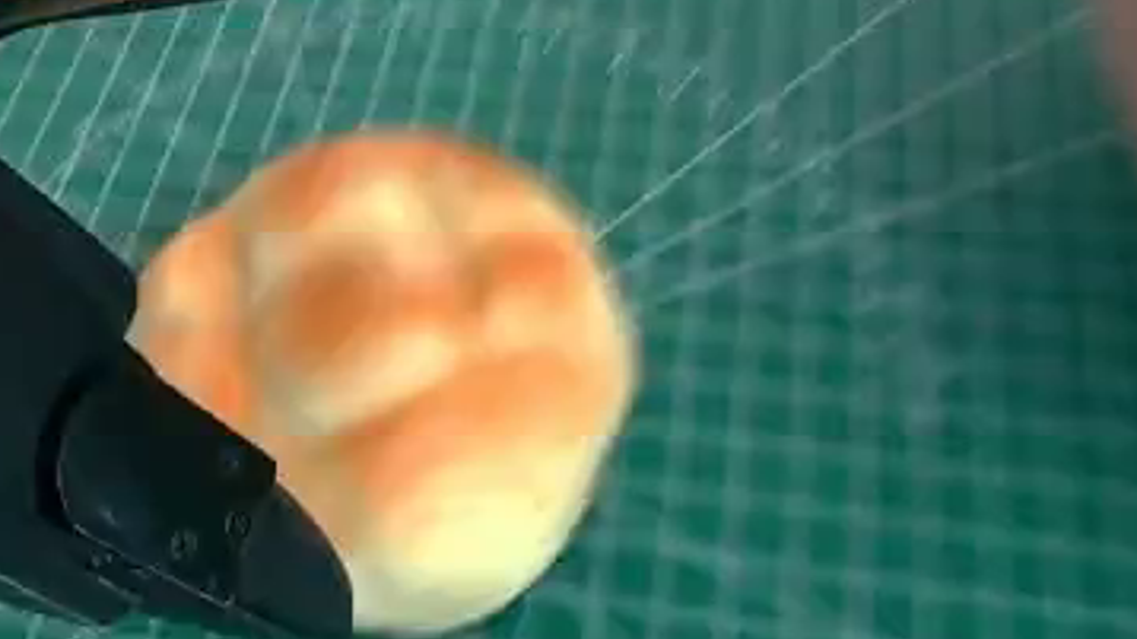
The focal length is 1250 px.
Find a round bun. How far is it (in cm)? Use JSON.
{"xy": [385, 370], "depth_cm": 16.7}
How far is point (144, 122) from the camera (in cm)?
25.7
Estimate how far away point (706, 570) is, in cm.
19.1
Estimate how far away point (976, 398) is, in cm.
20.3
